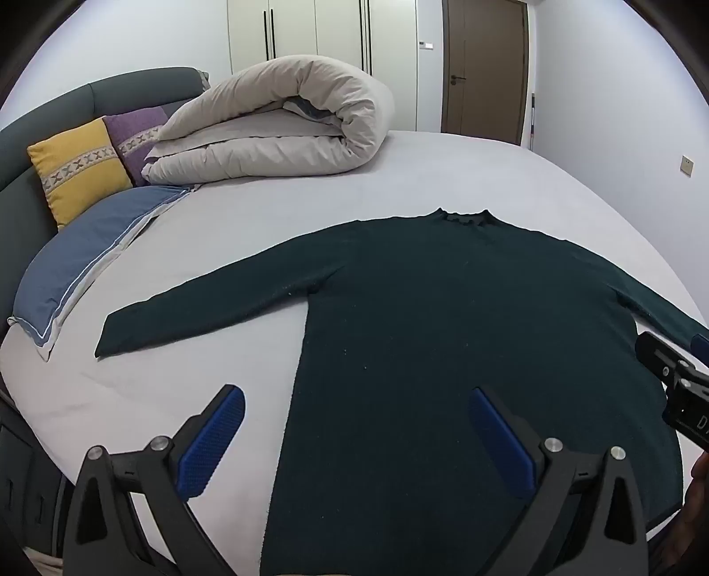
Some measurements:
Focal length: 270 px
Operator: Say the depth of the rolled beige duvet located at (275, 120). Report lengths in meters.
Robot: 0.67 m.
Operator: Say the depth of the bed sheet located at (443, 177). Report lengths in meters.
Robot: 0.66 m.
Operator: Say the depth of the dark green long-sleeved sweater located at (443, 310). Report lengths in meters.
Robot: 0.30 m.
Operator: Say the depth of the point at (126, 267). Report lengths in meters.
Robot: 0.47 m.
Operator: Say the depth of the point at (259, 238). Report lengths in meters.
Robot: 0.47 m.
Operator: Say the depth of the point at (441, 255). Report lengths in meters.
Robot: 0.37 m.
Operator: Estimate the distance between the camera and the point at (409, 392). Report lengths in meters.
Robot: 0.24 m.
